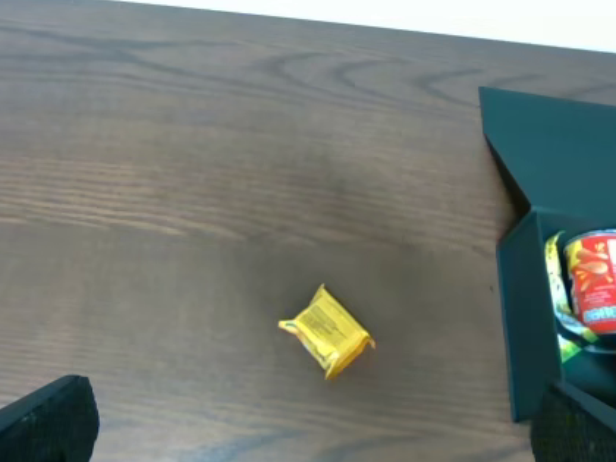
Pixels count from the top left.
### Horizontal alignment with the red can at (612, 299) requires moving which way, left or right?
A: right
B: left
A

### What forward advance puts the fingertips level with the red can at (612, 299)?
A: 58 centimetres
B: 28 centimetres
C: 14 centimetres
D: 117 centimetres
B

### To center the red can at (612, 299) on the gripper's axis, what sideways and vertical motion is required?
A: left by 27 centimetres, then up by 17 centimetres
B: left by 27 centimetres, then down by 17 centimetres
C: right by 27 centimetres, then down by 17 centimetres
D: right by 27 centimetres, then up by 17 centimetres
C

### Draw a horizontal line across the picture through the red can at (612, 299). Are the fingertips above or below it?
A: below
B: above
A

